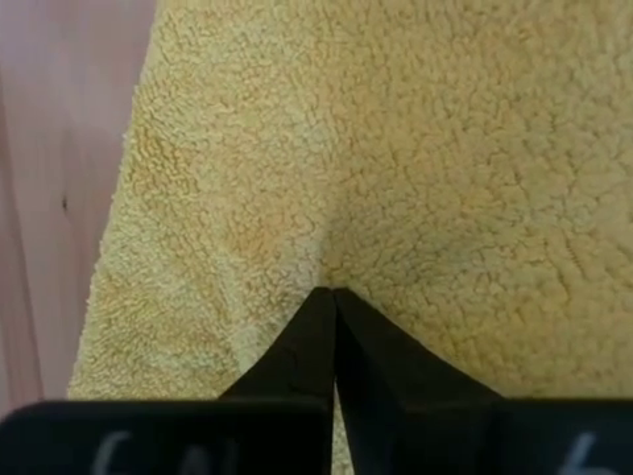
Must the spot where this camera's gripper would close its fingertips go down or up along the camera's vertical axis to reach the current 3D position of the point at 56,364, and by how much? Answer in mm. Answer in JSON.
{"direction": "down", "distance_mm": 32}

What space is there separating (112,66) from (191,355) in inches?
4.06

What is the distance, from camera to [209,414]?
3.3 cm

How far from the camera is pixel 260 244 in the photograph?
0.382 ft

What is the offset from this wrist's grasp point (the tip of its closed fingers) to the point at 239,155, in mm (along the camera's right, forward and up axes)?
(-27, 9, 42)

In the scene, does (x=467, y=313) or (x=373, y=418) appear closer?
(x=373, y=418)

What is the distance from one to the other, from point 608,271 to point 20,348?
20.6 cm

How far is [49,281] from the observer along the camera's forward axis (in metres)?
0.163

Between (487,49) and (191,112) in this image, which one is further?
(191,112)

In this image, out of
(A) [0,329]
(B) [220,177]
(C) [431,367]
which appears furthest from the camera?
(A) [0,329]

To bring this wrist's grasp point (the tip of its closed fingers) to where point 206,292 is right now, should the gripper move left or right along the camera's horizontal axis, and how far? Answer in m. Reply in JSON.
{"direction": "left", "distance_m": 0.038}

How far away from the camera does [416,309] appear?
0.102 m

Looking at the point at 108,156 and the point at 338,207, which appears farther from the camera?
the point at 108,156

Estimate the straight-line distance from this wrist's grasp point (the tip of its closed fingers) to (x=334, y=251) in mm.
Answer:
15

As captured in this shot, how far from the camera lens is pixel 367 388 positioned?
0.075 metres

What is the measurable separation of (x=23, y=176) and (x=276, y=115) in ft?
0.400

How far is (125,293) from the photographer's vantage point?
0.133 meters

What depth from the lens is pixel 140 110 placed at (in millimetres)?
131

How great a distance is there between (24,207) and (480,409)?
188 mm

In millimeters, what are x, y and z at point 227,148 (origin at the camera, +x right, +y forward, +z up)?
(-25, 120, 25)

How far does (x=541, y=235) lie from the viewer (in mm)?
93

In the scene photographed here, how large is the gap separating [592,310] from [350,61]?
0.258 feet

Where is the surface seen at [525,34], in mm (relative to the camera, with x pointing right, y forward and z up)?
(45, 93, 44)

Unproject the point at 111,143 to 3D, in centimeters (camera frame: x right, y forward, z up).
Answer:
(-7.2, 14.7, 3.3)

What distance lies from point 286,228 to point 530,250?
0.191 ft

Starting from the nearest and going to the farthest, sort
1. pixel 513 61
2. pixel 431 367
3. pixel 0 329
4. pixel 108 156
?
pixel 431 367 → pixel 513 61 → pixel 108 156 → pixel 0 329

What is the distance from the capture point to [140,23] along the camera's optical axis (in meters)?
0.140
